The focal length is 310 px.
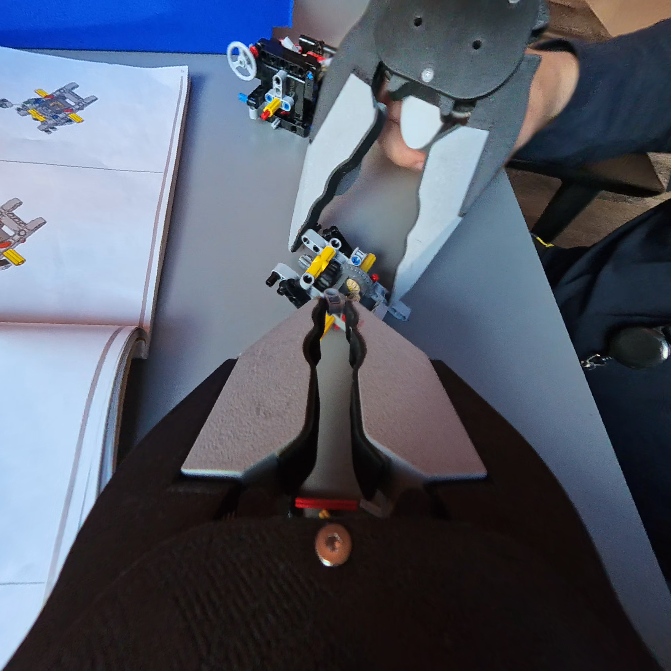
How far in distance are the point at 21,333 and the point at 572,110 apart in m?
0.41

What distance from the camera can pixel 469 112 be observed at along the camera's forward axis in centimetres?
15.8

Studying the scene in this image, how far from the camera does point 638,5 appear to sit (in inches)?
102.57

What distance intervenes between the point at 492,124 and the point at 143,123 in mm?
252

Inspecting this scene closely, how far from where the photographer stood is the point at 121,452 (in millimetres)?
150

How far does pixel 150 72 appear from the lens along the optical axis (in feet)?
0.87

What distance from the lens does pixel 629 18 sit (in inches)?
98.20

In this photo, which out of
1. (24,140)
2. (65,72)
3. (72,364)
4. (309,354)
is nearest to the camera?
(309,354)

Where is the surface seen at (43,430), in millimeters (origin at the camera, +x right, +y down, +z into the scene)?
(-122, 40, 130)

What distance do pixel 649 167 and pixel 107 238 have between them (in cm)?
62.8

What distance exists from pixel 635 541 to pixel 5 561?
30.0 cm

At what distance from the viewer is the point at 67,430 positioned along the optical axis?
5.14 inches

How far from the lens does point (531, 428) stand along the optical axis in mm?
192

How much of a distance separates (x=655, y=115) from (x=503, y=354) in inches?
11.17

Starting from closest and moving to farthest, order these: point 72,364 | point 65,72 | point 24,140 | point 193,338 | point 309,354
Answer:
point 309,354 < point 72,364 < point 193,338 < point 24,140 < point 65,72

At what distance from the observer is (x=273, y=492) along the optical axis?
0.07 metres

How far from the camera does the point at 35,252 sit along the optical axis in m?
0.18

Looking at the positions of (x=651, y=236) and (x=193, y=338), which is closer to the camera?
(x=193, y=338)

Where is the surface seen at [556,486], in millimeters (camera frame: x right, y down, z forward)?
(45, 30, 62)

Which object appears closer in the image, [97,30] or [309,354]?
[309,354]

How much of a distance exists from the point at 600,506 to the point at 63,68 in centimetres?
50.0

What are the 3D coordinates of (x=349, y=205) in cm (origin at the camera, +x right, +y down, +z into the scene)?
(1.2, -10.6, 24.7)
